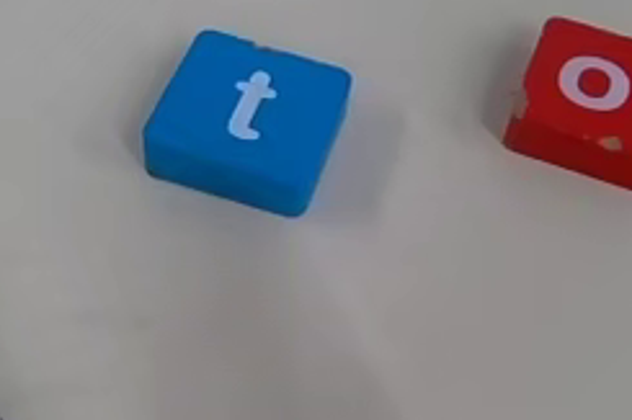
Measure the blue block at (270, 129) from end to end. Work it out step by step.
Real span ≈ 3.2 cm
Edges: (162, 97), (330, 147)
Span in the image = √((330 − 162)² + (147 − 97)²) = 175 px
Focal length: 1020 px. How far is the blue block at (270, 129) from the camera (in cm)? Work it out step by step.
Depth = focal length × real span ÷ span in the image = 1020 × 3.2 ÷ 175 = 18.7 cm
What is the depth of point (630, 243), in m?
0.18
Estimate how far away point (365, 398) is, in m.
0.17
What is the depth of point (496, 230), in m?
0.18
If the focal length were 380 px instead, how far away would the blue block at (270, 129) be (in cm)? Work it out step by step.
Depth = focal length × real span ÷ span in the image = 380 × 3.2 ÷ 175 = 6.9 cm
